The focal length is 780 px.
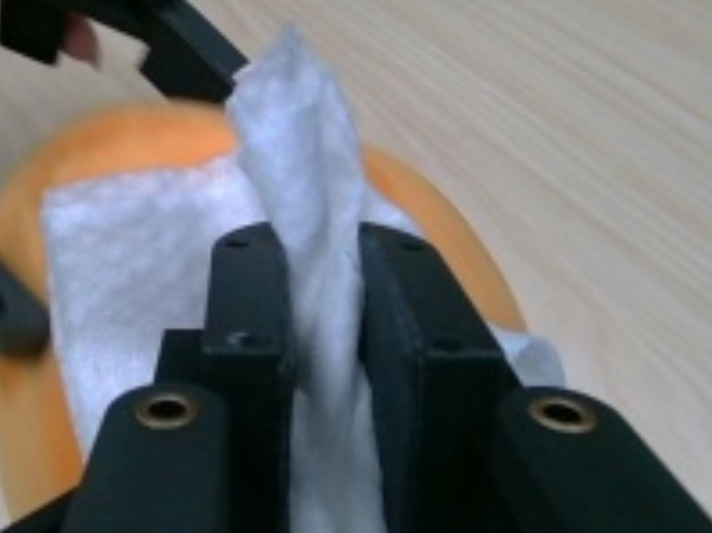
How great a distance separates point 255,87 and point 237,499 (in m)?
0.072

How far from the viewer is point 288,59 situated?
13.1cm

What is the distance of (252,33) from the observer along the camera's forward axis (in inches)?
13.91

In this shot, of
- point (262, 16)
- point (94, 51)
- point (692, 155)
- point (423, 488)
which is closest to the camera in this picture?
point (423, 488)

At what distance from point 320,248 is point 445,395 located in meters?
0.034

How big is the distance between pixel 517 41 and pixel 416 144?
8.8 cm

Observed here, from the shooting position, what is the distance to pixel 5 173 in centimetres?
28.8

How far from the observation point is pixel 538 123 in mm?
323

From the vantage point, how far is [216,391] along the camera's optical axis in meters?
0.073

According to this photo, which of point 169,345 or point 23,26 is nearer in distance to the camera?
point 169,345

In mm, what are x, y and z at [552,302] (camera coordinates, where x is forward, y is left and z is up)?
(264, -62, -11)

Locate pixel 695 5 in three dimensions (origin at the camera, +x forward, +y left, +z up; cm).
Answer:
(38.5, -15.7, 12.3)

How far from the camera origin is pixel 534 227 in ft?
0.937

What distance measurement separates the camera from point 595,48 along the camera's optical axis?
0.359 m

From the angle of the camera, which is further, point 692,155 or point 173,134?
point 692,155

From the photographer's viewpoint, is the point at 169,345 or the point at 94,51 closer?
the point at 169,345

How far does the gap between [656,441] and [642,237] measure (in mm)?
79

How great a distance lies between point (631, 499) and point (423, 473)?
2.1 centimetres

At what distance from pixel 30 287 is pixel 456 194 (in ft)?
0.613

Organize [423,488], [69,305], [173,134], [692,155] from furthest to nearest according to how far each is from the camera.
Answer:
1. [692,155]
2. [173,134]
3. [69,305]
4. [423,488]

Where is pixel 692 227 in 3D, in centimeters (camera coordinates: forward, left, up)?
(29.1, -11.5, 1.4)

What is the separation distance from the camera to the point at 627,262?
0.278m

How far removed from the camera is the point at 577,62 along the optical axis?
1.154 feet
